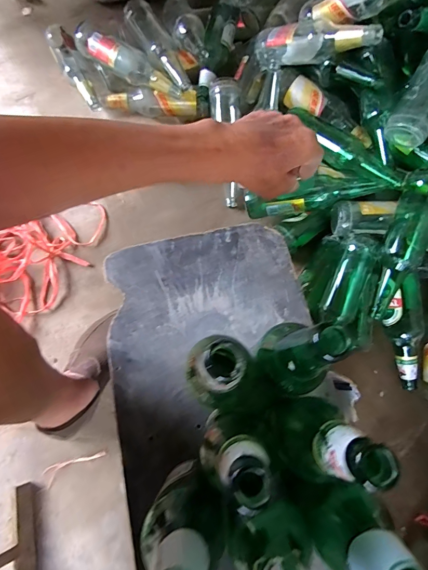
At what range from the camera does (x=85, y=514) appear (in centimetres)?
61.9

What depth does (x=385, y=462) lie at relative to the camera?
0.188m

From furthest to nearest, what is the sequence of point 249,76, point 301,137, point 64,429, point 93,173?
point 249,76 → point 64,429 → point 301,137 → point 93,173

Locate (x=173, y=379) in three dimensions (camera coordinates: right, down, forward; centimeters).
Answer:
(-5.6, 13.0, 45.5)

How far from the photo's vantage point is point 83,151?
8.58 inches

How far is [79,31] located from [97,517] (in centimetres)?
101.8

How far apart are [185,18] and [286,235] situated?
527 millimetres

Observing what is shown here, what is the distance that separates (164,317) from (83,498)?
0.417 metres

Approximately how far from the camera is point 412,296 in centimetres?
66.0

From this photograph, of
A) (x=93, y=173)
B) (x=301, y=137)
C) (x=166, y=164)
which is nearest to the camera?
(x=93, y=173)

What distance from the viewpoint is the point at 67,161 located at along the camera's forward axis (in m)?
0.214

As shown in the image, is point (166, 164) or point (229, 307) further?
point (229, 307)

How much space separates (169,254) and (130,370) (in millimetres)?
184

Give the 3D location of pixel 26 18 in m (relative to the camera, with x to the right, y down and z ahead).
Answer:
(-0.554, -0.787, 0.930)

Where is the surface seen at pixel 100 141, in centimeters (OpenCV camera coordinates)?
(-8.0, -10.2, 22.6)

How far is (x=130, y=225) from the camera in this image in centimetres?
72.9

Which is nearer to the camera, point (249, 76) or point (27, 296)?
point (27, 296)

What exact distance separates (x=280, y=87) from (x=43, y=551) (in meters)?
1.017

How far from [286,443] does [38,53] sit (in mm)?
1170

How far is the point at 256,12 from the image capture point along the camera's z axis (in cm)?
80.1

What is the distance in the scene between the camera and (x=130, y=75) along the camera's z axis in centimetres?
74.9

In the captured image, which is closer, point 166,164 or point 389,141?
point 166,164

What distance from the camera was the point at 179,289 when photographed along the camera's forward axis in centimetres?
49.4
